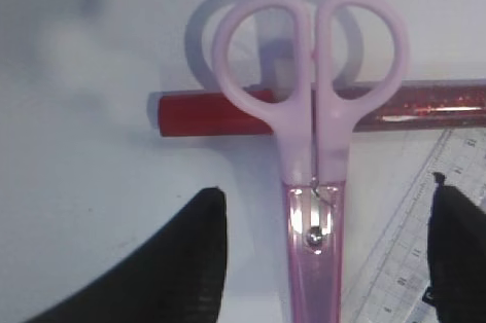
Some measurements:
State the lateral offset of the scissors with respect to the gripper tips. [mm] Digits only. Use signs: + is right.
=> -4
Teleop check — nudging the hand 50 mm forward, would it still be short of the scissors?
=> No.
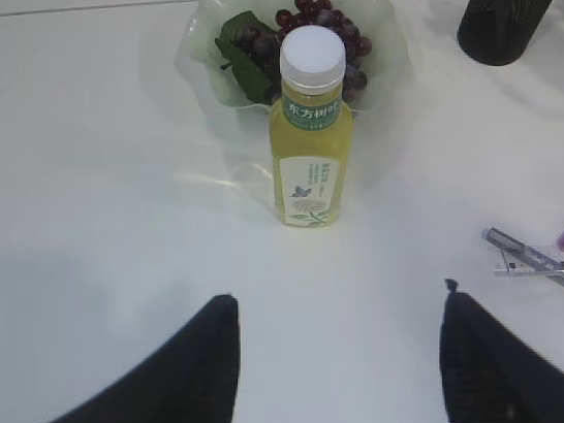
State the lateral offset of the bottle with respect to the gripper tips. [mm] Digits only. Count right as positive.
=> -17
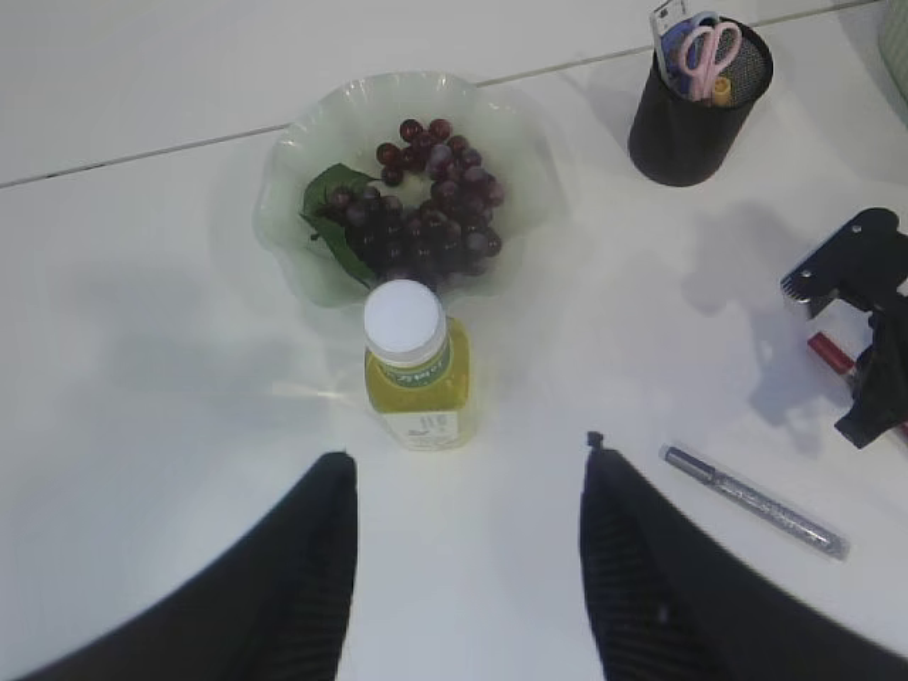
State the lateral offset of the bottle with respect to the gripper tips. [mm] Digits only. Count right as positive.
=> -21
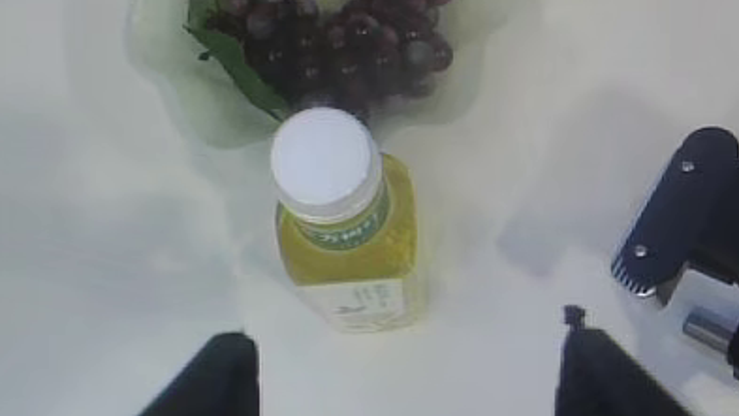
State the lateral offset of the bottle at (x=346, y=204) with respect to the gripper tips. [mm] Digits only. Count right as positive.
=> -19
